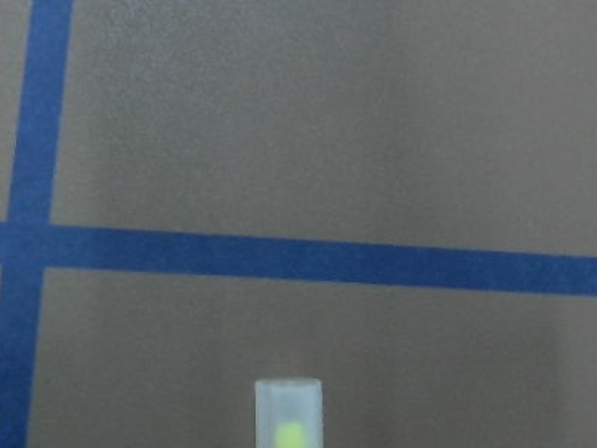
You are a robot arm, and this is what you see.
Q1. What is the depth value of the spot at pixel column 467, row 225 in inches?
A1. 7.1 inches

Q2. how far between the spot at pixel column 73, row 355 and the spot at pixel column 460, row 327
[inches]
A2. 3.8 inches

Q3. Given 2.9 inches, is the spot at pixel column 460, row 327 nearer the camera than that? (yes/no)
A3. No

